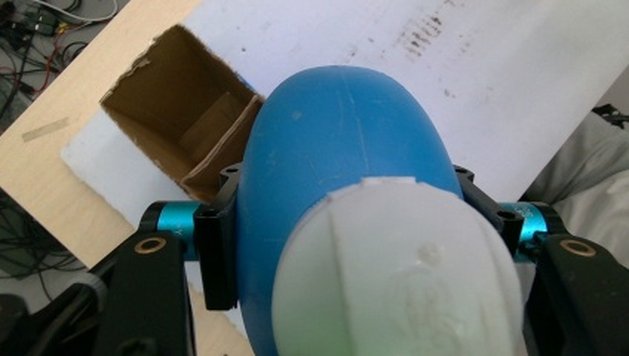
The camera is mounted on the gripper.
### What's the distance from my viewpoint to the point at <97, 77>, in inches?
~17.7in

### I'd like to know which is nearer the camera: the point at <223, 279> or the point at <2, 166>.
The point at <223, 279>

### Camera-wise, the point at <560, 252> or the point at <144, 68>, which is closer?
The point at <560, 252>

### Tell me if the point at <473, 79> is beyond 20in from the camera. (yes/no)
No

### what's the real distance the point at <560, 252> to the point at <315, 152>
Answer in inches.
~2.6in

### How far away does the point at <315, 152> sit from the point where this was shot, in inches?
~3.4in

### How far do you reckon the point at <97, 77> is from the point at <473, 79>, in inches?
~20.6in

